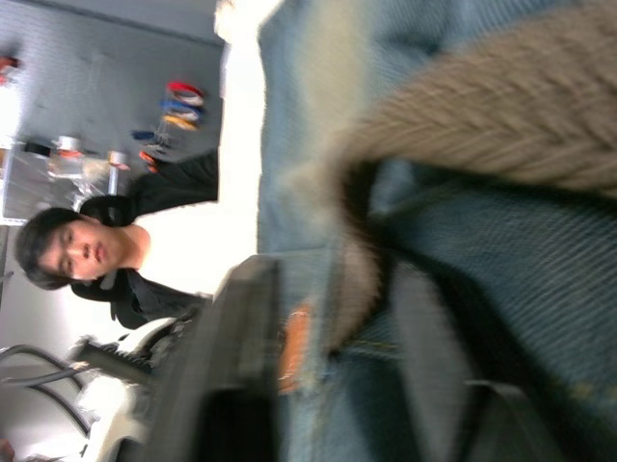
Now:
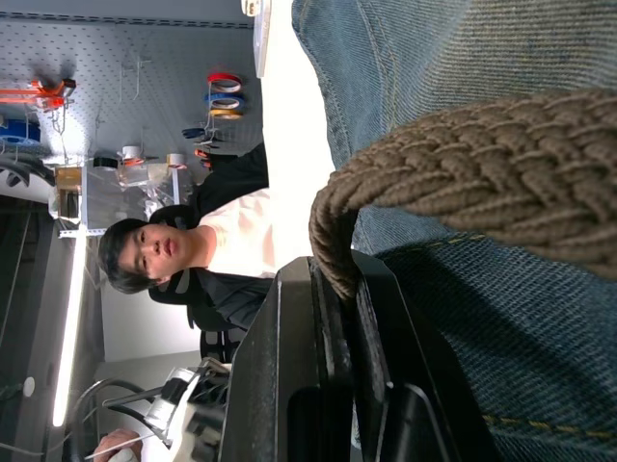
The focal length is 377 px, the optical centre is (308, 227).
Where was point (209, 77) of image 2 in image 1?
[169, 84]
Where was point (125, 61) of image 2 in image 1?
[81, 51]
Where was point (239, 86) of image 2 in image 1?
[198, 98]
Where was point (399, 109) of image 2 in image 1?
hidden
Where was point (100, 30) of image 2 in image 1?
[58, 16]
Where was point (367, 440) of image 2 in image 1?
on the gripper
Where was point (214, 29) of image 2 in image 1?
[182, 40]
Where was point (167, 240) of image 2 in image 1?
[97, 244]
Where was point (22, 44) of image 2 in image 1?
out of view
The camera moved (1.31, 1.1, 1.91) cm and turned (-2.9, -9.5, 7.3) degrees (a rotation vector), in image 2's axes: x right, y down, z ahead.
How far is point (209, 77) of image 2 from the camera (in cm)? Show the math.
Same point in image 1: (169, 84)
Lens distortion: small
Corrected for the turn = (169, 84) rotated by (2.9, 9.5, -7.3) degrees = (217, 84)
Shift in x = 217 - 209 = 8 px, too small to triangulate
Estimated depth ≈ 100.9 cm
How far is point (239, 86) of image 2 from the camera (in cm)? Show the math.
Same point in image 1: (198, 98)
Lens distortion: small
Corrected for the turn = (198, 98) rotated by (2.9, 9.5, -7.3) degrees = (246, 92)
Shift in x = 246 - 239 = 7 px, too small to triangulate
Estimated depth ≈ 105.9 cm
